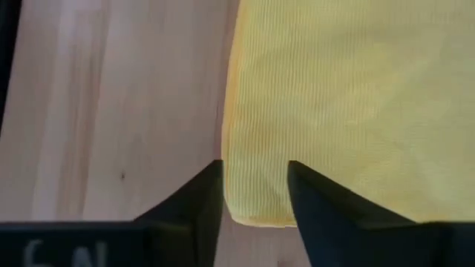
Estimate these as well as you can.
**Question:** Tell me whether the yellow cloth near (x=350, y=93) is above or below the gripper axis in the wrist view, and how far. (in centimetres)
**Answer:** 3 cm up

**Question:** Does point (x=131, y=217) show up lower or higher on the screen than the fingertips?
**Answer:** lower

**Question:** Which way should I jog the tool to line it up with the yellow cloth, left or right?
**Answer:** right

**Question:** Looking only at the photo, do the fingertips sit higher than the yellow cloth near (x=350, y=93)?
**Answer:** no

